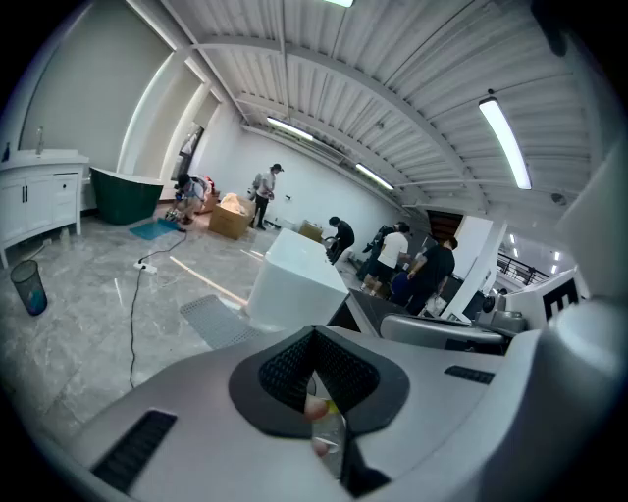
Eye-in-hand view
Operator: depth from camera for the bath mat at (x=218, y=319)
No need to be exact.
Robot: 96 centimetres
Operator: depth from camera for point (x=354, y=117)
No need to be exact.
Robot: 200 centimetres
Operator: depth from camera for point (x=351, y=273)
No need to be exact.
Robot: 381 centimetres
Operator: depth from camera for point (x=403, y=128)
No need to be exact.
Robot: 169 centimetres
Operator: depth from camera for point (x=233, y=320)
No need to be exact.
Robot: 104 centimetres
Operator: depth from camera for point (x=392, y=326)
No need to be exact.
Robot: 11 centimetres
